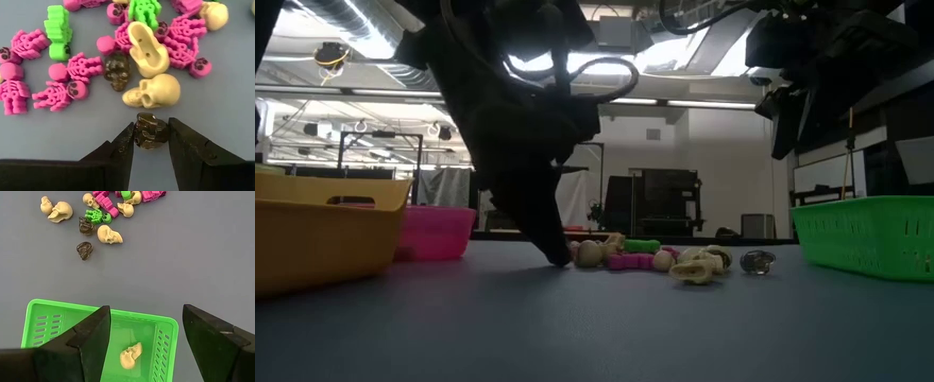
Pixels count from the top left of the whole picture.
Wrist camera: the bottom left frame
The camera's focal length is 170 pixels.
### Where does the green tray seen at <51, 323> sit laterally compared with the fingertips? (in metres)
0.105 metres left, approximately.

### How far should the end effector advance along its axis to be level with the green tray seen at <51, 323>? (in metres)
0.082 metres more.

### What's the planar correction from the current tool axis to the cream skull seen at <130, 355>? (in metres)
0.009 metres left and 0.090 metres down.

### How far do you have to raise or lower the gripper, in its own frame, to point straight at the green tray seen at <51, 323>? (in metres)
Offset is 0.059 metres down.

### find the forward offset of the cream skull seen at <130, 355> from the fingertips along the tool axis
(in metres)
Around 0.062 metres forward.

